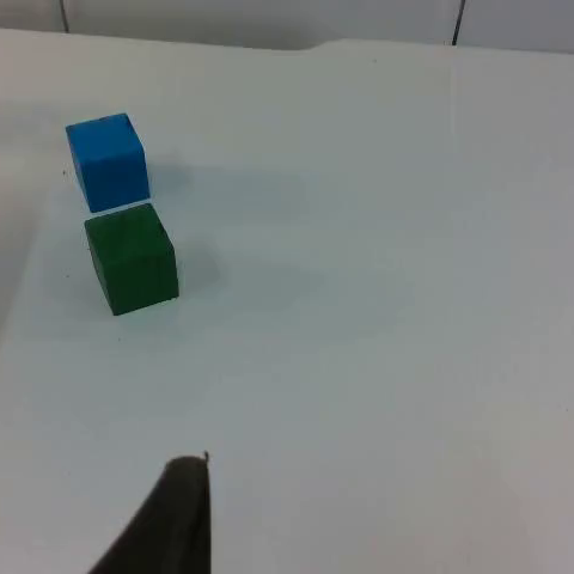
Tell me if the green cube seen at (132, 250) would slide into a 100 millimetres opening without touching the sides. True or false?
True.

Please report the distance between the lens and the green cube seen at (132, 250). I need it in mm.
477 millimetres.

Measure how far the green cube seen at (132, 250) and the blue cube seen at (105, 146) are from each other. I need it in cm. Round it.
11 centimetres.

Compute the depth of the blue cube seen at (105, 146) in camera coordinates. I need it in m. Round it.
0.54 metres.

